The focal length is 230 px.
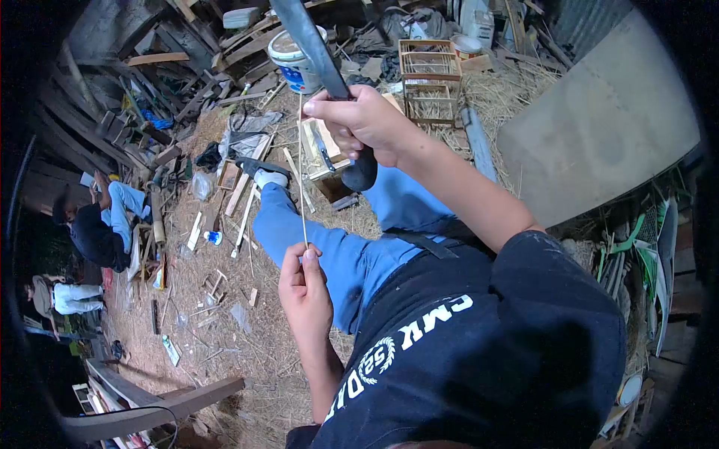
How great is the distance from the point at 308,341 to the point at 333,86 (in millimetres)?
310

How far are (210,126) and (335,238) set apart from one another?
4.282ft

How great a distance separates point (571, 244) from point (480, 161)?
0.63 metres

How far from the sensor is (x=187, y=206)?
1.13 m

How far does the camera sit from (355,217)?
91.2 centimetres

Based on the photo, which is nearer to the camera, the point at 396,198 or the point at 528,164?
the point at 396,198

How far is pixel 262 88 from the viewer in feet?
3.91

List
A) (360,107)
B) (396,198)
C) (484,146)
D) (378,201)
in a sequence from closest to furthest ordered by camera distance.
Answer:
(360,107) < (396,198) < (378,201) < (484,146)

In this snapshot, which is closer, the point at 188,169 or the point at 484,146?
the point at 484,146

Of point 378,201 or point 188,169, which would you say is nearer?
point 378,201

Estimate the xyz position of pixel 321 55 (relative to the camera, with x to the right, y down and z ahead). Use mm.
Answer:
(-44, -194, 203)

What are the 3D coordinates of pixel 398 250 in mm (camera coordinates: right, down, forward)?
(71, 43, 430)

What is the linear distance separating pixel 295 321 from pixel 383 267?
216 mm

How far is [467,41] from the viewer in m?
0.85

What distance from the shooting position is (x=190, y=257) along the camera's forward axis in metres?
1.07

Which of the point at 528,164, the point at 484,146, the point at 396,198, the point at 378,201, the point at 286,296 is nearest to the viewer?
the point at 286,296

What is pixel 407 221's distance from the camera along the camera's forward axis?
1.502 ft

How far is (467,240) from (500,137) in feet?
2.45

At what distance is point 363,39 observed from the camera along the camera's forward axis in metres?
1.10

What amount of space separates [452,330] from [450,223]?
28.2cm

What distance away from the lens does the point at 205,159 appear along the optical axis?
3.468ft

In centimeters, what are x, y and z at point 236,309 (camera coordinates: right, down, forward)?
(-59.0, 38.9, 92.9)

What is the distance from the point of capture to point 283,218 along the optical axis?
63.3cm
